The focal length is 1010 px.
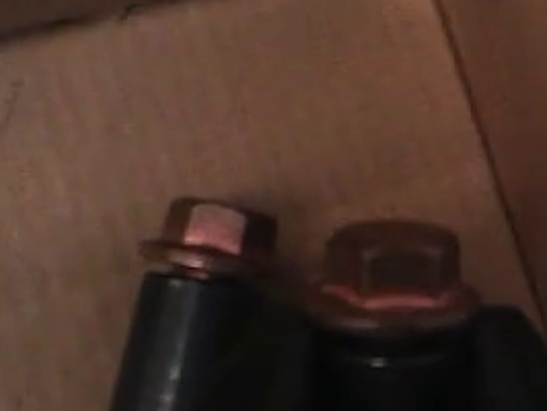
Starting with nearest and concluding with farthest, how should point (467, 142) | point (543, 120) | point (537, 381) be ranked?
point (537, 381) → point (543, 120) → point (467, 142)

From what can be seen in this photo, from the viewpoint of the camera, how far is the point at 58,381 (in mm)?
155

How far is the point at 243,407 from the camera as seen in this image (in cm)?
9.3

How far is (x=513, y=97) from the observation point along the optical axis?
149 mm

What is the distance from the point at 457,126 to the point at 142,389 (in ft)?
0.22

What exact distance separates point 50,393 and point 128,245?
0.02 metres

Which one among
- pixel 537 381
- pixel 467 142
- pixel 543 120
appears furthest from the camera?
pixel 467 142

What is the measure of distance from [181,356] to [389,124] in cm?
5.4

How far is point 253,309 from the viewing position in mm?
144

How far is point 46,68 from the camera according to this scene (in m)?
0.16

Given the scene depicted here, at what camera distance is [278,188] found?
0.535 feet

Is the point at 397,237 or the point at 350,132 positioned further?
the point at 350,132

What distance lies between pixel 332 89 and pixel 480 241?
0.04 metres

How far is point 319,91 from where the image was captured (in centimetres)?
16.6

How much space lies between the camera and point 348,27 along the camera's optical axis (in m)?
0.17

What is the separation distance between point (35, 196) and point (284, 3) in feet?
0.16

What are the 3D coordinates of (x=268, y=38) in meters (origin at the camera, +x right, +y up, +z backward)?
(-0.001, 0.028, -0.166)

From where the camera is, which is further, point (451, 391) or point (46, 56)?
point (46, 56)

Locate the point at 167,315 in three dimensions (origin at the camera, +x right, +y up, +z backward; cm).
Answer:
(-1.4, -1.4, -13.9)

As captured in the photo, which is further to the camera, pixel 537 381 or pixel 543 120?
pixel 543 120

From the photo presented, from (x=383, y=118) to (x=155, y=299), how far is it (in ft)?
0.17

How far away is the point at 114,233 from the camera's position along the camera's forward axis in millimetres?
159

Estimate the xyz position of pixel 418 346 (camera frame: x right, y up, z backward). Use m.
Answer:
(0.014, -0.014, -0.100)
